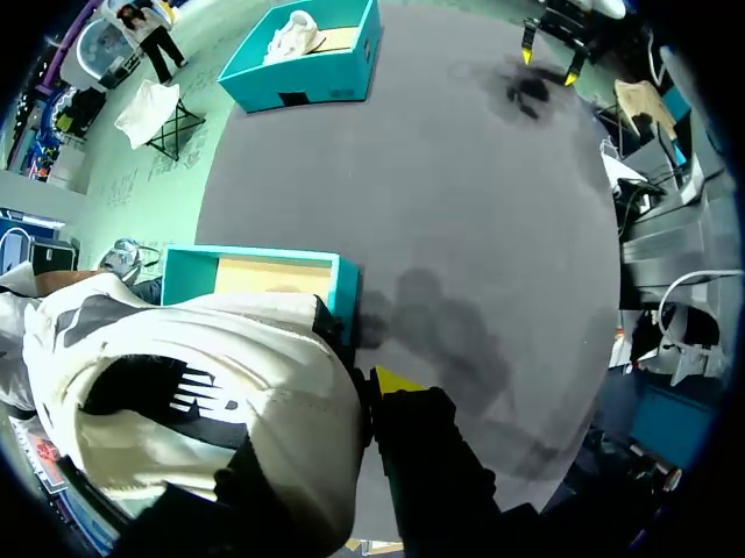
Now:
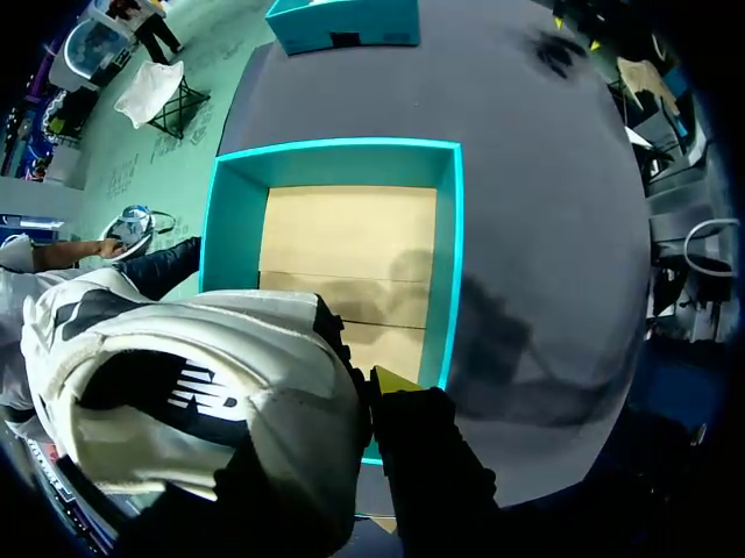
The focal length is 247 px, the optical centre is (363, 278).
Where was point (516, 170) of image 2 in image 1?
[445, 245]
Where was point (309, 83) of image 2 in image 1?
[258, 149]
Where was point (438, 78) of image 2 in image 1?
[378, 141]
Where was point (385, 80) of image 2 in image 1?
[324, 148]
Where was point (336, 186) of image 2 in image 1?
[269, 265]
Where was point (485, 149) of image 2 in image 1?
[413, 224]
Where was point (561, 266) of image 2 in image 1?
[488, 344]
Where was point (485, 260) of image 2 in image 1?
[398, 340]
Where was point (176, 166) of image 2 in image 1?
[170, 189]
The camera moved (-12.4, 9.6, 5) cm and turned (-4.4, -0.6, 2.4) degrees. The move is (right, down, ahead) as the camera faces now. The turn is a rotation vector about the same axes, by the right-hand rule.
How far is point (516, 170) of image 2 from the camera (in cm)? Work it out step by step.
Match in image 1: (445, 245)
Lens distortion: too large to triangulate
Depth by eye ≈ 33.4 cm
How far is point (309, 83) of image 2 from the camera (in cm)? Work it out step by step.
Match in image 1: (258, 149)
Lens distortion: too large to triangulate
Depth by eye ≈ 37.6 cm
